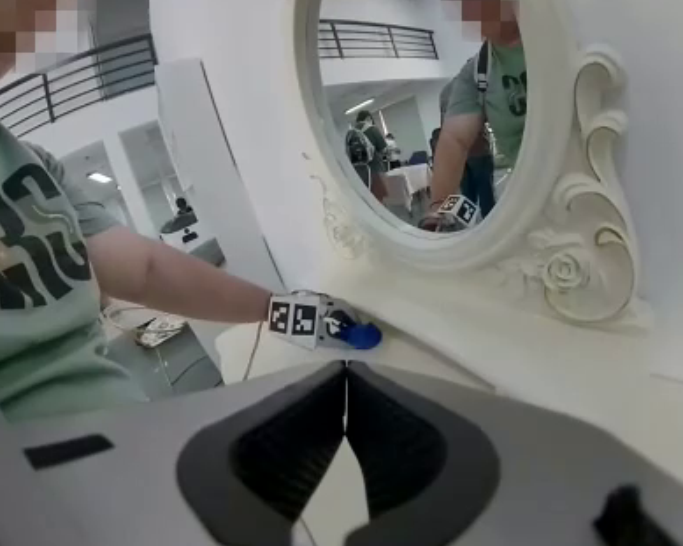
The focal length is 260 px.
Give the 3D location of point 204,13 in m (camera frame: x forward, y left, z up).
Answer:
(0.811, 0.669, 1.198)

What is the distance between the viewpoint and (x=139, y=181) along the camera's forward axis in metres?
2.846

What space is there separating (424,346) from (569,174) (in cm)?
38.4

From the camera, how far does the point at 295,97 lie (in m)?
0.528

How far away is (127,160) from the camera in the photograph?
8.462ft

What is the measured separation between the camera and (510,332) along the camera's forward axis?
1.145ft

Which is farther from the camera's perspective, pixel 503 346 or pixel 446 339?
pixel 446 339

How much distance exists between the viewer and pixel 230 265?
147.6 centimetres

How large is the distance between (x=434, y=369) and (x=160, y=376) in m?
2.373

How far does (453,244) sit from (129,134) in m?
3.993

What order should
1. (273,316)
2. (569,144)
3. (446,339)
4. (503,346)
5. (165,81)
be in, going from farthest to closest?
(165,81) → (273,316) → (446,339) → (503,346) → (569,144)

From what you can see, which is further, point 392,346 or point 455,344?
point 392,346

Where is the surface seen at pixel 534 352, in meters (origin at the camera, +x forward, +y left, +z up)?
(0.304, -0.253, -0.112)

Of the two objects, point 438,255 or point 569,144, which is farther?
point 438,255

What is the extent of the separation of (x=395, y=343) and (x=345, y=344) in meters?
0.104

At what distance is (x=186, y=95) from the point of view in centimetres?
110.1

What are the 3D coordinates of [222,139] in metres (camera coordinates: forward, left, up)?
(1.265, 0.665, 0.717)

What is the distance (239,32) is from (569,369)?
1.219 metres

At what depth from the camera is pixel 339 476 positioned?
13.49 inches

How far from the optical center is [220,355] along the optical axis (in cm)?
71.0

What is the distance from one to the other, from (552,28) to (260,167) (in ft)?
3.555

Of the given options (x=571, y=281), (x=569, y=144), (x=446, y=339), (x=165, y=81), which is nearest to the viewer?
(x=569, y=144)

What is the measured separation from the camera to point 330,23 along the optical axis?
0.418 metres
